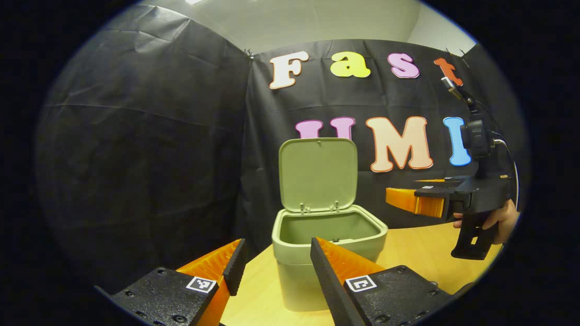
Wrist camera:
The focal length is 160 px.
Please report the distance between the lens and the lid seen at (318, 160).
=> about 0.375 m
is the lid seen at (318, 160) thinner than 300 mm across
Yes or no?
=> yes
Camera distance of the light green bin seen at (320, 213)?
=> about 0.388 m
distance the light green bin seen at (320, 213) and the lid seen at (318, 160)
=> about 0.153 m
